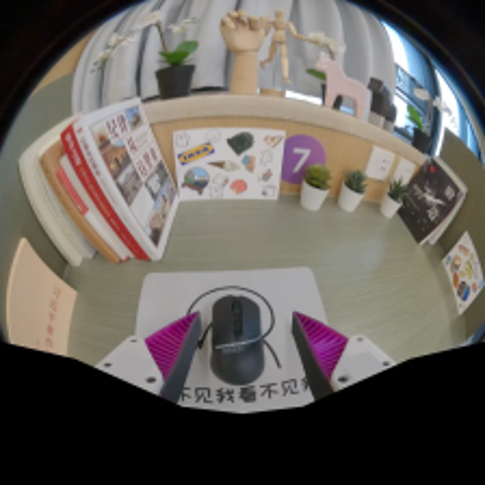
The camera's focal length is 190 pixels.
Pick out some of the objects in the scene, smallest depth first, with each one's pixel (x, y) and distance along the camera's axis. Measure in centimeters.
book: [113, 152]; 17.5 cm
black computer mouse: [237, 334]; 18.0 cm
gray mouse pad: [165, 297]; 24.0 cm
purple round sign: [302, 150]; 33.5 cm
white sticker sheet: [211, 163]; 33.7 cm
small white potted plant: [315, 185]; 35.2 cm
small white potted plant: [351, 191]; 35.3 cm
small white potted plant: [397, 191]; 35.3 cm

